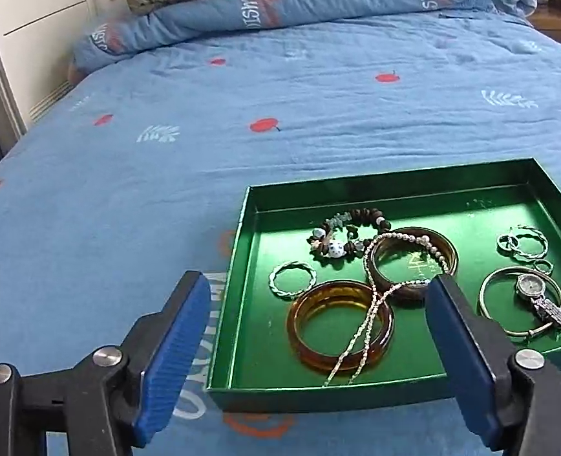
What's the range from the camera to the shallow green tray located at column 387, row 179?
About 375 mm
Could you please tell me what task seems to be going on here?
The gripper seems to be positioned to pick up or sort jewellery in the tray.
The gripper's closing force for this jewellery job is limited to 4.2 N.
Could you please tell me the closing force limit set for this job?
4.2 N
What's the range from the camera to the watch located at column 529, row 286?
About 265 mm
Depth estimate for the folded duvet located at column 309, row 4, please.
About 1032 mm
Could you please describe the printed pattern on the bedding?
The blue bedding is printed with red fruit-like shapes, white leafy sprigs and some lettering.
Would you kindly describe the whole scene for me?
A shiny green tray holding bracelets, bangles, a beaded strand and a watch sits on a bed with blue printed bedding. Two dark gripper fingers with blue inner pads reach in from the lower part of the view, and a pale panelled surface is visible at the upper left.
